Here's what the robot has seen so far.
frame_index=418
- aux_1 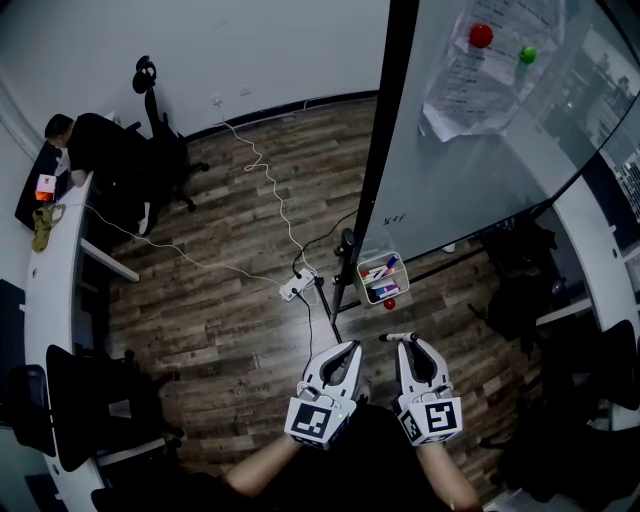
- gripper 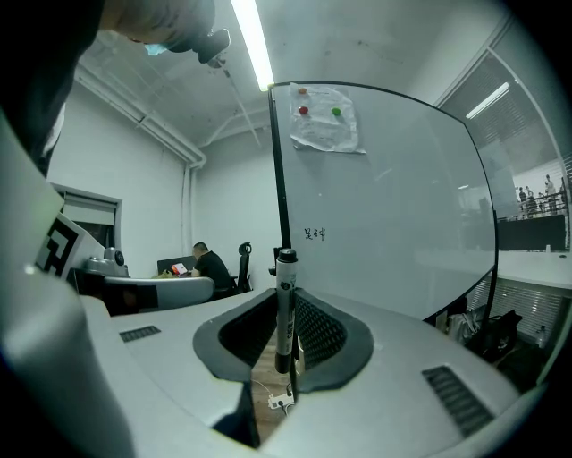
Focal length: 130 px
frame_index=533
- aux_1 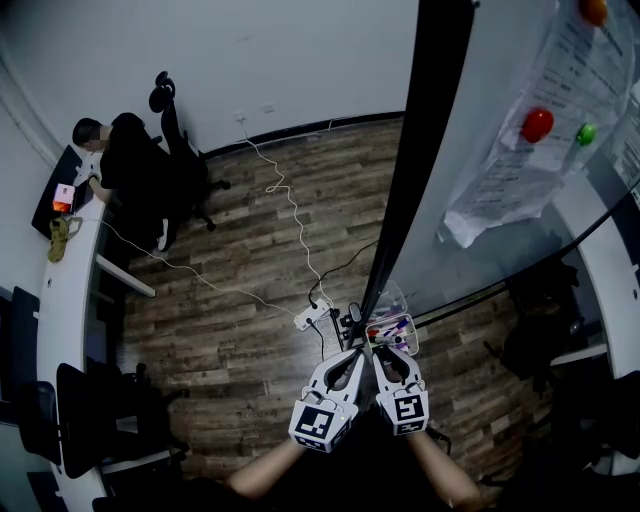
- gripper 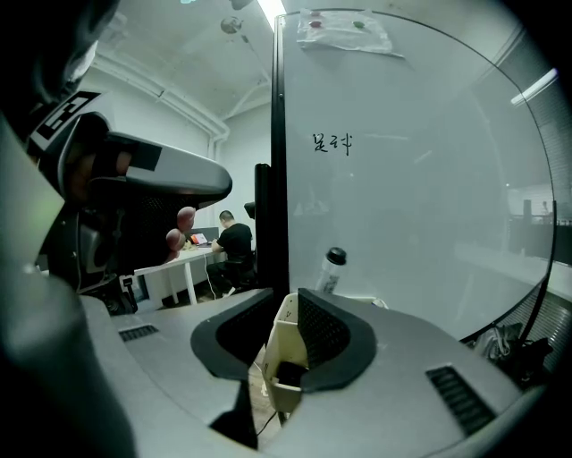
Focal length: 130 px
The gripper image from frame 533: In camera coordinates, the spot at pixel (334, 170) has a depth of 0.15 meters.
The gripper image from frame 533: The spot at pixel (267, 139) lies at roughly 2.17 meters from the camera.
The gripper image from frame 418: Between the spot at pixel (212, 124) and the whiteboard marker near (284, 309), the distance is 3.33 meters.
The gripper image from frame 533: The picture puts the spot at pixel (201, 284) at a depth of 1.96 meters.
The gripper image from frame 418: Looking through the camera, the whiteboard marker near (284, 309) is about 0.10 meters away.
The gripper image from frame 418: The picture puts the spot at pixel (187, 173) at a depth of 2.20 meters.
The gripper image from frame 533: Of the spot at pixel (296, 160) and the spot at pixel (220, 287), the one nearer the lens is the spot at pixel (296, 160).
